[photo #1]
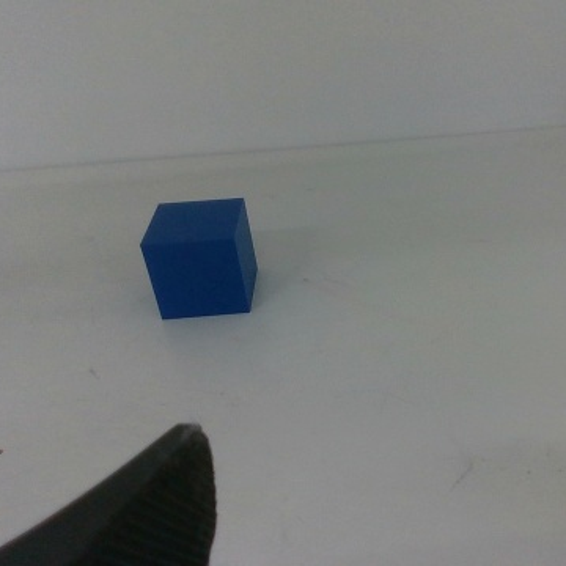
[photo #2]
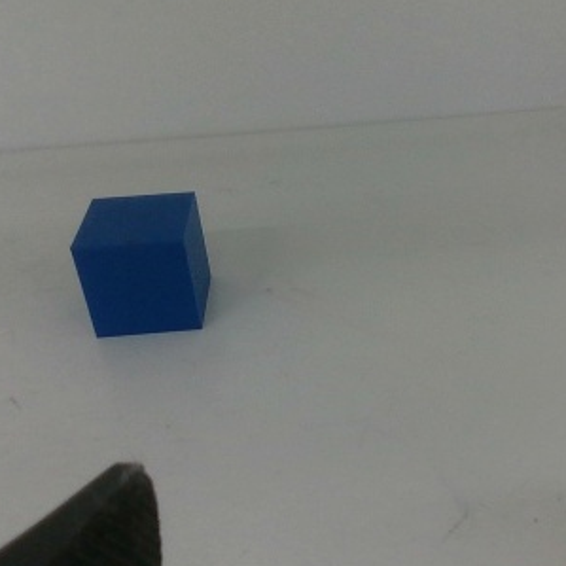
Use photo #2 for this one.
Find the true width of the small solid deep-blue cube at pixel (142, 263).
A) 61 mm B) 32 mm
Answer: A
